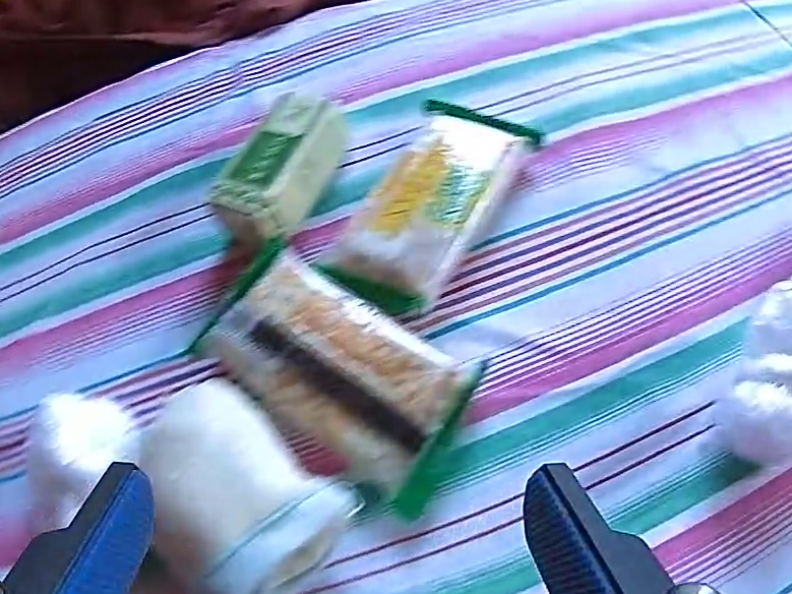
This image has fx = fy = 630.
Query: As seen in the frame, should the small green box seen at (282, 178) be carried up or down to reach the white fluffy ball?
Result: down
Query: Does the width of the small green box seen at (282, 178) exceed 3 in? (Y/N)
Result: N.
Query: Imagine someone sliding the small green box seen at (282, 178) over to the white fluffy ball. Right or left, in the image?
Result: left
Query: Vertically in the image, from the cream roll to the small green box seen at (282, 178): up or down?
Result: up
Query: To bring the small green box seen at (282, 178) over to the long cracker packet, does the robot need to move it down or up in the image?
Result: down
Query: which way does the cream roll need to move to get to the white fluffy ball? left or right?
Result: left
